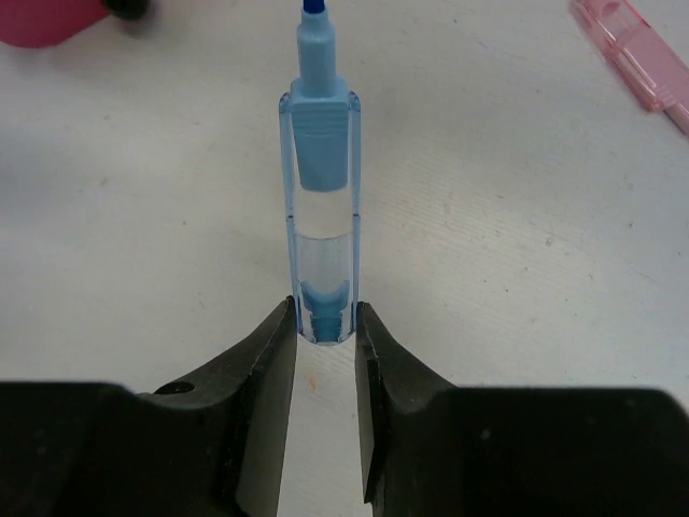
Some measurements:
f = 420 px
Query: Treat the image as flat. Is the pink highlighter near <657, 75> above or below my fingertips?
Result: Above
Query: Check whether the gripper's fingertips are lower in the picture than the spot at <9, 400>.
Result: No
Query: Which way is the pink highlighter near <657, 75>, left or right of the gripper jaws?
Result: Right
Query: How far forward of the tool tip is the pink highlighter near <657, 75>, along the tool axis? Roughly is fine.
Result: 16 cm
